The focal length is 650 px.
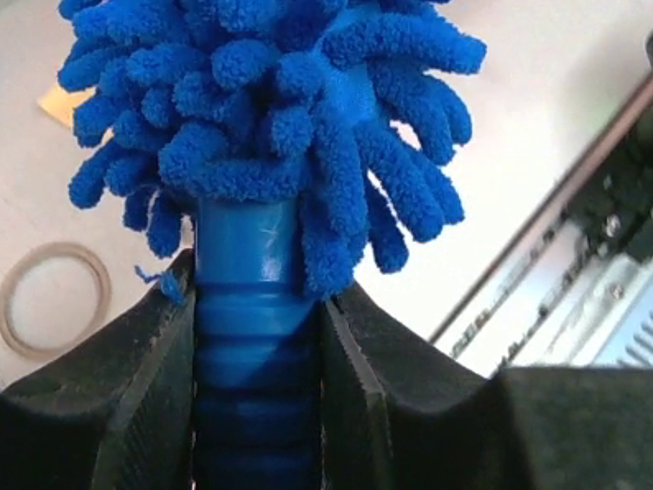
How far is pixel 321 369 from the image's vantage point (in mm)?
120

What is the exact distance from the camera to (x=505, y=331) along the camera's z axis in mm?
491

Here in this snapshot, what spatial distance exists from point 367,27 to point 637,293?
0.453m

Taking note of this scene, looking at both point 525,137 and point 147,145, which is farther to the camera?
point 525,137

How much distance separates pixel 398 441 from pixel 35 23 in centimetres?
66.8

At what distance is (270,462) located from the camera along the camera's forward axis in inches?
4.54

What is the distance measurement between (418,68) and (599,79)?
20.20 inches

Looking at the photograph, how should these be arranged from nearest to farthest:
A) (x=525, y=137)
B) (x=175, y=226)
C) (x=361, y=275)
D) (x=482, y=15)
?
(x=175, y=226)
(x=361, y=275)
(x=525, y=137)
(x=482, y=15)

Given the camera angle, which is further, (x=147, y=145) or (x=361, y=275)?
(x=361, y=275)

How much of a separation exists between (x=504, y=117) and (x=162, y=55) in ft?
1.611

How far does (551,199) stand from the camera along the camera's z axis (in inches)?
21.02

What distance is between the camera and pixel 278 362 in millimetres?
116

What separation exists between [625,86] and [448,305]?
0.257m

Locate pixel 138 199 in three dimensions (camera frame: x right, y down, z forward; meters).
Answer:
(-0.039, -0.009, 0.131)

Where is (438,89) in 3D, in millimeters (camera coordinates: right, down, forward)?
(22, -30, 126)

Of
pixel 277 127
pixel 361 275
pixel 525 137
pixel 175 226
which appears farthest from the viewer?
pixel 525 137

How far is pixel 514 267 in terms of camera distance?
1.674ft

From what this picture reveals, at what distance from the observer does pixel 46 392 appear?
72mm

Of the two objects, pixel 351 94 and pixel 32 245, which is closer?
pixel 351 94

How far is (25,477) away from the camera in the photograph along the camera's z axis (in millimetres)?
42

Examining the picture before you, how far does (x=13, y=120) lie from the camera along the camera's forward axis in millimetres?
565

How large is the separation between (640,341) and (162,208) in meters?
0.451

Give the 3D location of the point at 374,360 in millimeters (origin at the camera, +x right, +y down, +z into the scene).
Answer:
(6, 15, 89)
